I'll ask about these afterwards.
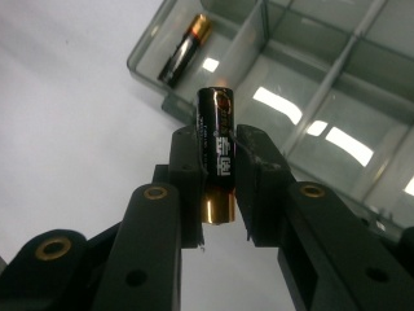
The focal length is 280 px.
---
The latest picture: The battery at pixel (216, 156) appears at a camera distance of 9.5 cm.
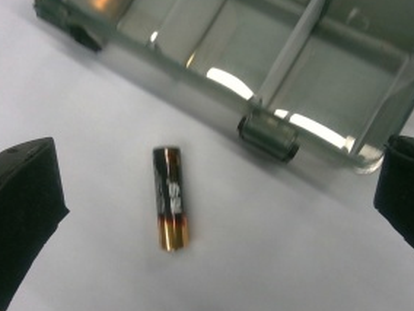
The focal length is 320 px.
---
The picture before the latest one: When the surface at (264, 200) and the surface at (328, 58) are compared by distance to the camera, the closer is the surface at (264, 200).
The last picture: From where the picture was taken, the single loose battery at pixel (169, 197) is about 15.0 cm away.
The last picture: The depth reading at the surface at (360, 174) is 15.1 cm.
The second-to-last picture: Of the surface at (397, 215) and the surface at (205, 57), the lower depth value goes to the surface at (397, 215).
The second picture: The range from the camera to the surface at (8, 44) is 18.6 cm.
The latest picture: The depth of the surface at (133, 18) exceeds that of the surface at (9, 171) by 11.1 cm.
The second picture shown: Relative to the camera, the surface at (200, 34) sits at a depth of 16.2 cm.
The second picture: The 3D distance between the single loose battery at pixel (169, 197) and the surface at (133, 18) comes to 10.2 cm.
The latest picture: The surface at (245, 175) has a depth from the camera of 15.8 cm.
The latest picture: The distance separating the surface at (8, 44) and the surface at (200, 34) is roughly 12.0 cm.
